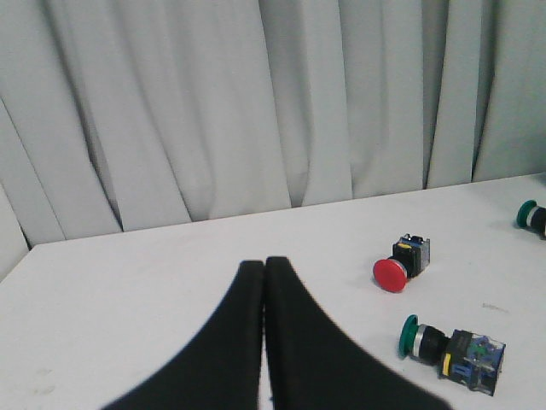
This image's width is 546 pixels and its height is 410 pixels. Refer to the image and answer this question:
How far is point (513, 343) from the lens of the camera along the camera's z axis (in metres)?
0.38

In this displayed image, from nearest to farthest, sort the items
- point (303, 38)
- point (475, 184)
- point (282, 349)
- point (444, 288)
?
point (282, 349)
point (444, 288)
point (303, 38)
point (475, 184)

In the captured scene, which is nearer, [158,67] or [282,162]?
[158,67]

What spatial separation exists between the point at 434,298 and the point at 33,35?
1.932ft

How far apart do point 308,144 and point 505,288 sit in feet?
1.08

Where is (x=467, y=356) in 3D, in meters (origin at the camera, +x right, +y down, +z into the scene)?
(0.155, 0.135, 0.336)

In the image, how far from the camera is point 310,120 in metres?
0.63

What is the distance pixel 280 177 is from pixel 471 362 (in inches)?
15.64

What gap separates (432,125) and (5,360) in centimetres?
64.3

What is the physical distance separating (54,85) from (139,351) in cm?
37.7

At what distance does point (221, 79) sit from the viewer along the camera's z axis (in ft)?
1.96

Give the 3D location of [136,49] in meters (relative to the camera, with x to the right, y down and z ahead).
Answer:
(-0.187, -0.185, 0.573)

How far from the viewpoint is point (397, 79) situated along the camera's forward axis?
24.09 inches

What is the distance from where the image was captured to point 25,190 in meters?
0.64

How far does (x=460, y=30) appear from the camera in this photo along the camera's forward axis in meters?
0.58

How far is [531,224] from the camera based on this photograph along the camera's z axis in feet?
1.76

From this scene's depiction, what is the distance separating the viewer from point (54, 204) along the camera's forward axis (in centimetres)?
65.9

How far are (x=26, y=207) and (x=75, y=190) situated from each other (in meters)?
0.09

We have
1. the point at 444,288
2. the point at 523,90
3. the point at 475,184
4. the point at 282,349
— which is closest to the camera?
the point at 282,349

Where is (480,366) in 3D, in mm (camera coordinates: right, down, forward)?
(161, 140, 328)

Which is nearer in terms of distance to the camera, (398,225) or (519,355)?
(519,355)

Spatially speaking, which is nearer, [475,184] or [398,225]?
[398,225]

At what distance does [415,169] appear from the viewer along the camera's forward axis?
27.13 inches
